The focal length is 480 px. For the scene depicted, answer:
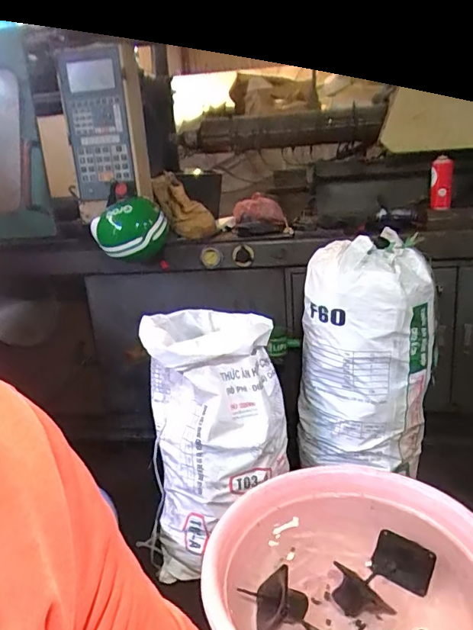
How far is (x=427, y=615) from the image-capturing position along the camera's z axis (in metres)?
0.700

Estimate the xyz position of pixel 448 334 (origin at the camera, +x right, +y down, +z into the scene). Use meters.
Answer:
(0.776, 0.071, 1.753)

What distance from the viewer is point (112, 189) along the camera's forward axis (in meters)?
1.781

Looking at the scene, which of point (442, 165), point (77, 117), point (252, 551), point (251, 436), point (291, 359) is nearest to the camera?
point (252, 551)

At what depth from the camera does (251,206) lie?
228.3cm

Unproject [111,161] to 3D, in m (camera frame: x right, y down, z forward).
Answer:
(-0.460, -0.567, 1.765)

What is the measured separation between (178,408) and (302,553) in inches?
25.36

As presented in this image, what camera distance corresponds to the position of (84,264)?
192.4 centimetres

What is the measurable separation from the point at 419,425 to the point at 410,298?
43.4 cm

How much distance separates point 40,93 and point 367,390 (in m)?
1.581

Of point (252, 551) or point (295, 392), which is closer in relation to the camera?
point (252, 551)

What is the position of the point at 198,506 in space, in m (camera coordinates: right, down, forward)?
(-0.105, 0.534, 1.332)

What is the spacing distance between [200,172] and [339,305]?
1.407 metres

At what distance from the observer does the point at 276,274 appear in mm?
1831

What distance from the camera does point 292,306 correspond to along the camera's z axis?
181.6 centimetres

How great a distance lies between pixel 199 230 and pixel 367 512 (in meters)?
1.358

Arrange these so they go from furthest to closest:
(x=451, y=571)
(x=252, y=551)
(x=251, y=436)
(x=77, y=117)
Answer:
(x=77, y=117), (x=251, y=436), (x=252, y=551), (x=451, y=571)

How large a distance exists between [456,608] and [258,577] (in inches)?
11.51

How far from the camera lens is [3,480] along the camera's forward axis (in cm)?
19.3

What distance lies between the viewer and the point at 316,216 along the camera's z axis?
1.936 metres

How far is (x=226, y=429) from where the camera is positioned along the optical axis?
132.8 cm

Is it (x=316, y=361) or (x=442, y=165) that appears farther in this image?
(x=442, y=165)

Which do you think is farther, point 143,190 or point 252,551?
point 143,190
